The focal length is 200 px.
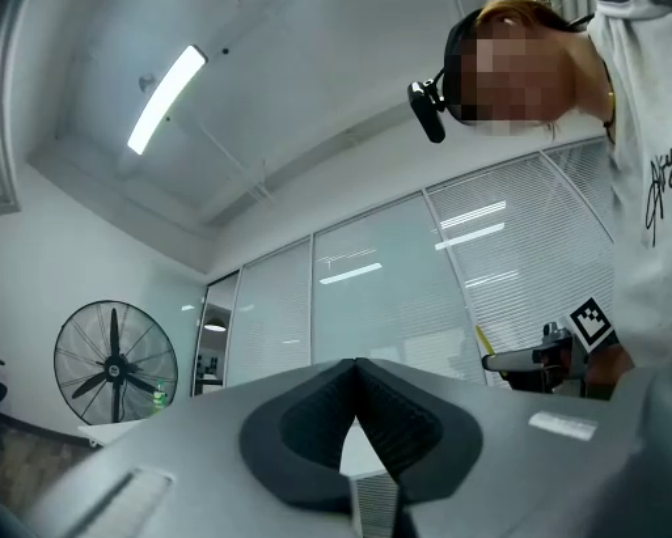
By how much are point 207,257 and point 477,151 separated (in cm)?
390.0

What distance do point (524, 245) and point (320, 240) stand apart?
64.03 inches

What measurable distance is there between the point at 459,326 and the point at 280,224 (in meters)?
2.110

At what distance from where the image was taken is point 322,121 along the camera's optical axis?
6.269 ft

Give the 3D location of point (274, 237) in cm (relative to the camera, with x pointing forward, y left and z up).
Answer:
(228.2, 72.8, 36.6)

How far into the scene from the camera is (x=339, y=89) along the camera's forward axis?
161.5 cm

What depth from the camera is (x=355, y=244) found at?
5.298ft

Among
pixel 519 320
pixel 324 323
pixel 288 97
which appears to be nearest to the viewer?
pixel 519 320

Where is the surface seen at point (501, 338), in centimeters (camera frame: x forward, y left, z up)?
(81.3, -86.6, -38.3)

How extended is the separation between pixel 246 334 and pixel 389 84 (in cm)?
296.1

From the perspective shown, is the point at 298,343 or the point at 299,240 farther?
the point at 299,240

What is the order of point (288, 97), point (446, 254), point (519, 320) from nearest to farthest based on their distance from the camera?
point (519, 320) → point (446, 254) → point (288, 97)

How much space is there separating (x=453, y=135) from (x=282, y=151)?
195.1 centimetres

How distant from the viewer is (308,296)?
5.376 feet

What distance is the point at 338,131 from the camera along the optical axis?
77.18 inches

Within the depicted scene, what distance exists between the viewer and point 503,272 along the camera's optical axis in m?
0.925

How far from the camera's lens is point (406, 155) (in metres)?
1.757

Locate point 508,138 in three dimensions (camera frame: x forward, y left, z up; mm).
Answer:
(1209, -1579, 1228)

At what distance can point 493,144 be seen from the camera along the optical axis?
1277 millimetres

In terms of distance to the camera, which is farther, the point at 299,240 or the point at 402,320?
the point at 299,240

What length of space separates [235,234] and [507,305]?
11.006 ft

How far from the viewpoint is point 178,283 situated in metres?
2.419

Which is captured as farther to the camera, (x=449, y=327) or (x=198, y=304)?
(x=198, y=304)
